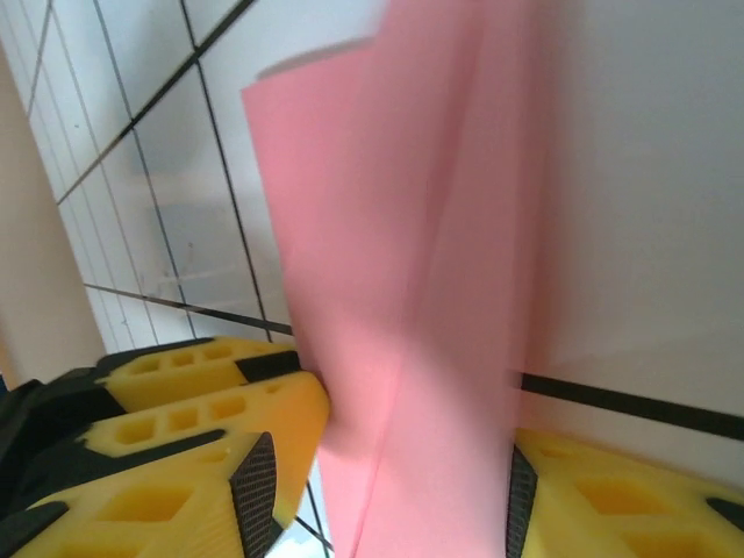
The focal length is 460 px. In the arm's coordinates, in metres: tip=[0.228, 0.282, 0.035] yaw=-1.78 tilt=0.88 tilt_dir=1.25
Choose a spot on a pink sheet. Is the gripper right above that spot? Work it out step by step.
Pink sheet: pixel (388, 142)
Going straight down, the gripper lands at: (449, 411)
Error right in the image: about -0.020 m
Error up in the image: about 0.058 m
Image right, in the arm's axes = (cos(yaw), sin(yaw)) = (cos(-1.78), sin(-1.78)) = (-0.208, -0.978)
Image up, in the arm's axes = (-sin(yaw), cos(yaw)) = (0.978, -0.208)
Move = error right * image right + error up * image up = -0.020 * (-0.208, -0.978) + 0.058 * (0.978, -0.208) = (0.061, 0.007) m
Target = tip + move = (0.228, 0.282) + (0.061, 0.007) = (0.289, 0.289) m
Length of the move = sqrt(0.061^2 + 0.007^2) = 0.061 m
Lined up (within 0.02 m)? 0.061 >= 0.02, so no
